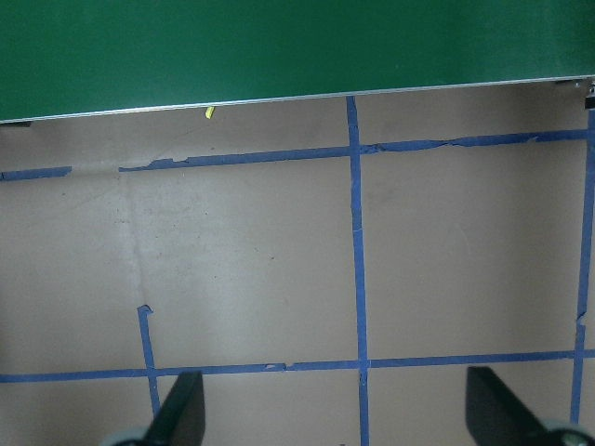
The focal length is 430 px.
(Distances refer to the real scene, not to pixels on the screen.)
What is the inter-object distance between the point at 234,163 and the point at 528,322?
366 millimetres

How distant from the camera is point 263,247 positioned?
471mm

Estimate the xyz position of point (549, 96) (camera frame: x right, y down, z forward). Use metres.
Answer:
(0.249, -0.126, 0.429)

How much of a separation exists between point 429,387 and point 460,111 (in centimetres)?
31.0

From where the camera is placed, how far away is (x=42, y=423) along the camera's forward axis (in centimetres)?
52.5

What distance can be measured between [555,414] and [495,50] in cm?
41.3

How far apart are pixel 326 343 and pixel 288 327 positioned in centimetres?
4.7

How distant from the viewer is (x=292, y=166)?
45.3 cm

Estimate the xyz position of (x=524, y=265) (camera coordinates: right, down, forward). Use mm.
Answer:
(241, 46, 463)

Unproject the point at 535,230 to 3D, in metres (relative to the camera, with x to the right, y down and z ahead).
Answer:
(0.249, 0.009, 0.455)

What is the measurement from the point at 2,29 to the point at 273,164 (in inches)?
10.54

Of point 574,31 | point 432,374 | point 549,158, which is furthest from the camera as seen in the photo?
point 432,374

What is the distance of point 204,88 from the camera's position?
1.208 ft

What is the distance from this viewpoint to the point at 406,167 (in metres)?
0.448

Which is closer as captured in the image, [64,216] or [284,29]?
[284,29]

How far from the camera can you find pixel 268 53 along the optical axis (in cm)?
36.1

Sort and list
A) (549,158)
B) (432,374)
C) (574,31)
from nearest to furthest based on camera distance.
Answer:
(574,31) → (549,158) → (432,374)

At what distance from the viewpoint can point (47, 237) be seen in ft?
1.573

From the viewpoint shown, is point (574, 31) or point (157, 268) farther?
point (157, 268)

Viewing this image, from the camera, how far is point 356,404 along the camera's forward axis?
50.2 centimetres

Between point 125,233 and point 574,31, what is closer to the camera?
point 574,31

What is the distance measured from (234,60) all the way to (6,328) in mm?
415

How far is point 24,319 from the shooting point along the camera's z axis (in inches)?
19.67
